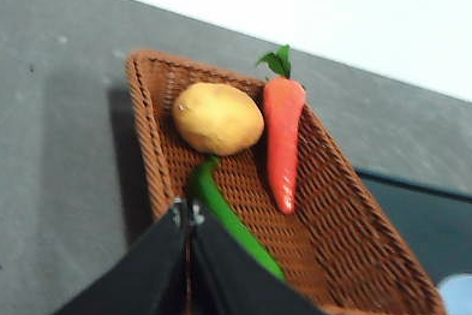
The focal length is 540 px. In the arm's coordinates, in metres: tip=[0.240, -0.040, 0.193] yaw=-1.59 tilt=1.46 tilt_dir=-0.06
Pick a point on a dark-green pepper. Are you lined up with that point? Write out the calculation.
Dark-green pepper: pixel (233, 218)
Where the gripper would land if it went straight down: below the image
Gap right in the image ≈ 0.087 m
Gap up in the image ≈ 0.196 m
Image right, in the arm's axes = (cos(yaw), sin(yaw)) = (cos(-1.59), sin(-1.59)) = (-0.019, -1.000)
Image up, in the arm's axes = (-sin(yaw), cos(yaw)) = (1.000, -0.019)
Move = gap right × image right + gap up × image up = 0.087 × (-0.019, -1.000) + 0.196 × (1.000, -0.019) = (0.194, -0.091) m
Target = tip + move = (0.240, -0.040) + (0.194, -0.091) = (0.434, -0.131) m
Length of the move = √(0.194² + (-0.091)²) = 0.214 m
Lined up (within 0.02 m)? 0.214 ≥ 0.02, so no
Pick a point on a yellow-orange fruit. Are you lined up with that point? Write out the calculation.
Yellow-orange fruit: pixel (219, 118)
Where the gripper would land if it went straight down: below the image
Gap right in the image ≈ 0.072 m
Gap up in the image ≈ 0.293 m
Image right, in the arm's axes = (cos(yaw), sin(yaw)) = (cos(-1.59), sin(-1.59)) = (-0.019, -1.000)
Image up, in the arm's axes = (-sin(yaw), cos(yaw)) = (1.000, -0.019)
Move = gap right × image right + gap up × image up = 0.072 × (-0.019, -1.000) + 0.293 × (1.000, -0.019) = (0.292, -0.078) m
Target = tip + move = (0.240, -0.040) + (0.292, -0.078) = (0.532, -0.118) m
Length of the move = √(0.292² + (-0.078)²) = 0.302 m
Lined up (within 0.02 m)? 0.302 ≥ 0.02, so no
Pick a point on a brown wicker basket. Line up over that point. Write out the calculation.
Brown wicker basket: pixel (359, 244)
Where the gripper would land if it went straight down: below the image
Gap right in the image ≈ 0.190 m
Gap up in the image ≈ 0.211 m
Image right, in the arm's axes = (cos(yaw), sin(yaw)) = (cos(-1.59), sin(-1.59)) = (-0.019, -1.000)
Image up, in the arm's axes = (-sin(yaw), cos(yaw)) = (1.000, -0.019)
Move = gap right × image right + gap up × image up = 0.190 × (-0.019, -1.000) + 0.211 × (1.000, -0.019) = (0.207, -0.194) m
Target = tip + move = (0.240, -0.040) + (0.207, -0.194) = (0.447, -0.234) m
Length of the move = √(0.207² + (-0.194)²) = 0.284 m
Lined up already (within 0.02 m)? 0.284 ≥ 0.02, so no
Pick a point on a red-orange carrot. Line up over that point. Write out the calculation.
Red-orange carrot: pixel (282, 141)
Where the gripper would land if it went straight down: below the image
Gap right in the image ≈ 0.136 m
Gap up in the image ≈ 0.308 m
Image right, in the arm's axes = (cos(yaw), sin(yaw)) = (cos(-1.59), sin(-1.59)) = (-0.019, -1.000)
Image up, in the arm's axes = (-sin(yaw), cos(yaw)) = (1.000, -0.019)
Move = gap right × image right + gap up × image up = 0.136 × (-0.019, -1.000) + 0.308 × (1.000, -0.019) = (0.305, -0.142) m
Target = tip + move = (0.240, -0.040) + (0.305, -0.142) = (0.545, -0.182) m
Length of the move = √(0.305² + (-0.142)²) = 0.336 m
Lined up already (within 0.02 m)? 0.336 ≥ 0.02, so no
